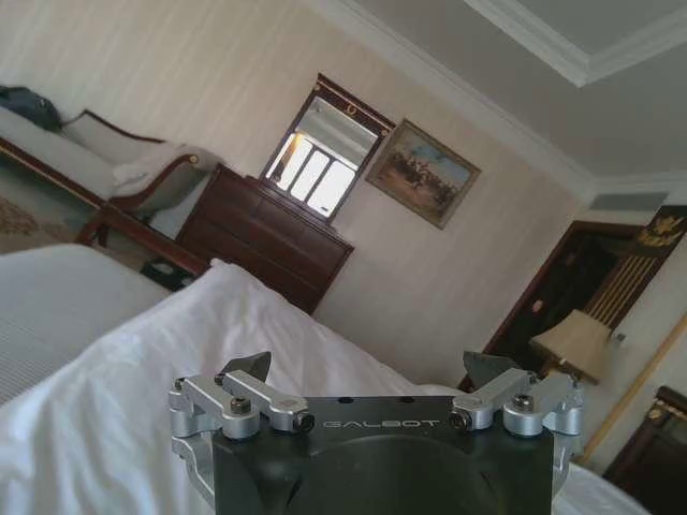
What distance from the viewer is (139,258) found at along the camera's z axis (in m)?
2.971

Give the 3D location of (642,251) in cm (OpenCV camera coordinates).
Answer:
(196.3, -7.5, 276.8)

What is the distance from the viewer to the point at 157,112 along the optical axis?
11.060 feet

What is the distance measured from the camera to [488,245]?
3727mm

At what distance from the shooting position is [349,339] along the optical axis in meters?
3.739

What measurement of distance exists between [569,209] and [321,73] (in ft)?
8.039

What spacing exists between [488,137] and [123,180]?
2866mm

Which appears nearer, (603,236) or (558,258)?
(603,236)

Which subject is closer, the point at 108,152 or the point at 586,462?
the point at 586,462

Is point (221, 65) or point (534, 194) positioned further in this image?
point (534, 194)

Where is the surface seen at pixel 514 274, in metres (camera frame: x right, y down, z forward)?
(1.518, 0.100, 3.780)

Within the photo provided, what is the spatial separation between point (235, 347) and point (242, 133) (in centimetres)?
276.6

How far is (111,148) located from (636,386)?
388.1cm

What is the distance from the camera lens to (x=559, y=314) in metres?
3.553

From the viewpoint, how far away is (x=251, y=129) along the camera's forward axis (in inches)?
135.66

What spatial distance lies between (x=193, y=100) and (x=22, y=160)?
128.5cm

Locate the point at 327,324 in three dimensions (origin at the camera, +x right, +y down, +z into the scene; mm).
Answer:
(-151, 540, 3715)

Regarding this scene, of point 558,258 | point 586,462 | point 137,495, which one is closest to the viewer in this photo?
point 137,495

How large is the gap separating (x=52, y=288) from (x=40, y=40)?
3.166 meters

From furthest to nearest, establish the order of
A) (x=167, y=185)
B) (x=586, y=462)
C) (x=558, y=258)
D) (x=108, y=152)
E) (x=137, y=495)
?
(x=558, y=258) > (x=108, y=152) > (x=167, y=185) > (x=586, y=462) > (x=137, y=495)

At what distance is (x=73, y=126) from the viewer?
3243 mm

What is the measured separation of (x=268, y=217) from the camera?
3.121 m

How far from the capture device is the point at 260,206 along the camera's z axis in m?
3.104
